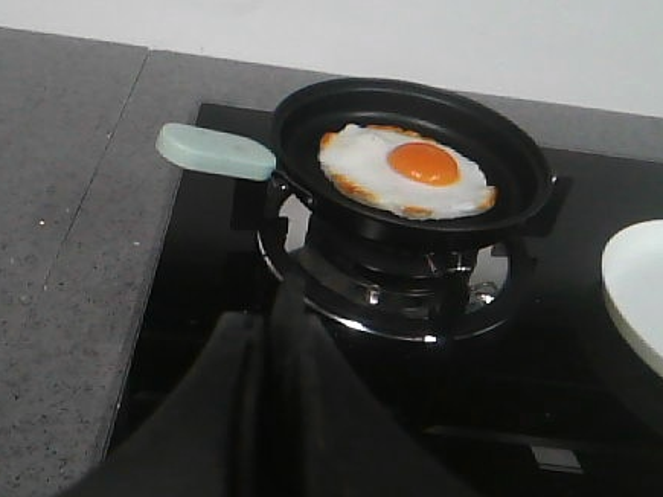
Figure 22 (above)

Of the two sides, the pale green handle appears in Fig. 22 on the left.
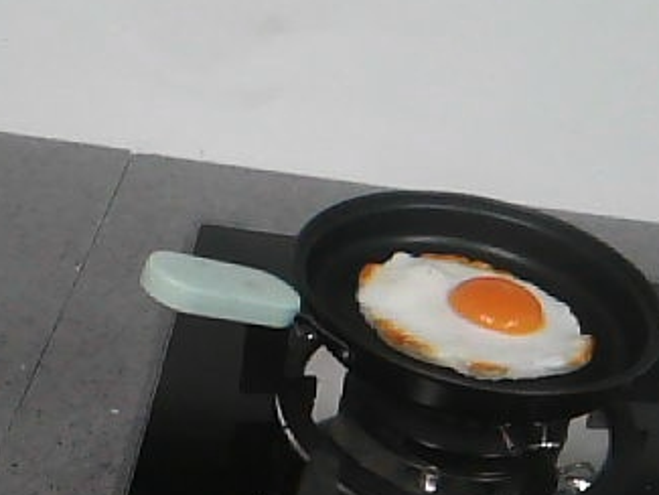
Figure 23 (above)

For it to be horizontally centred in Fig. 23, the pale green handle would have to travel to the right.
